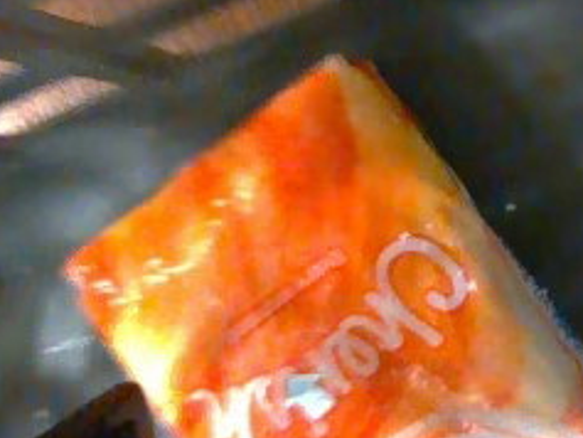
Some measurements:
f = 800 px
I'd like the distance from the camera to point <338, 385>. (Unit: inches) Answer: Close to 4.5 in.
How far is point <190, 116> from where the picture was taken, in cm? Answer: Maybe 14.2 cm.
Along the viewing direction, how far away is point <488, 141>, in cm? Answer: 13.3 cm from the camera.
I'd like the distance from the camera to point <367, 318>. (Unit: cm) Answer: 11.2 cm from the camera.
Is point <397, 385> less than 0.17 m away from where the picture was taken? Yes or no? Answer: Yes.
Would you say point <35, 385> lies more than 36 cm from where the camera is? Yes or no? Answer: No.
